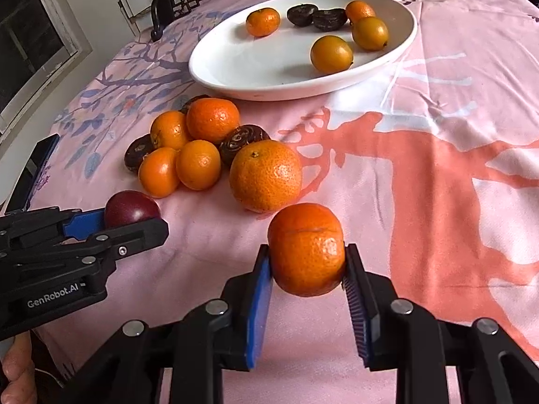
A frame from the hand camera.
Would the largest loose orange at pixel <265, 176> lead if the largest loose orange at pixel <265, 176> and the orange mandarin at pixel <306, 249> got reeled in toward the camera together?
no

Suppose the orange mandarin at pixel <306, 249> were placed in the largest loose orange at pixel <265, 176>'s spot. Would it appear smaller in the camera image than it does now?
yes

